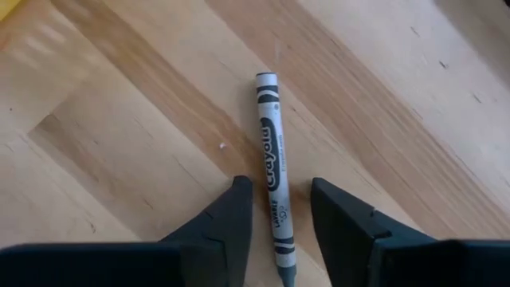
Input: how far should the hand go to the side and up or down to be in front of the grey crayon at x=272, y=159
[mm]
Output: left: 6, up: 15
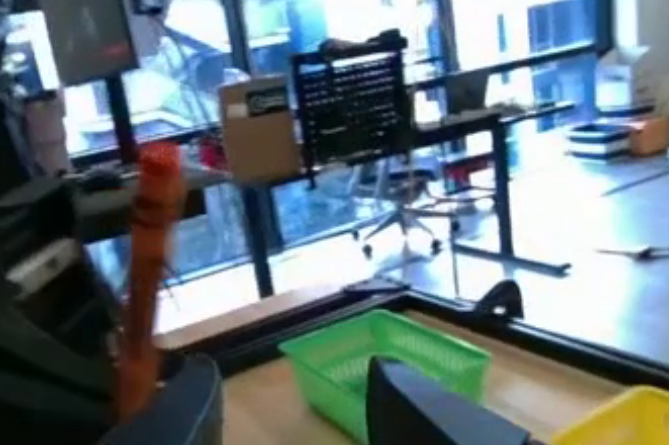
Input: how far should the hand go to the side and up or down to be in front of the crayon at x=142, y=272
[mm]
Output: left: 31, up: 8
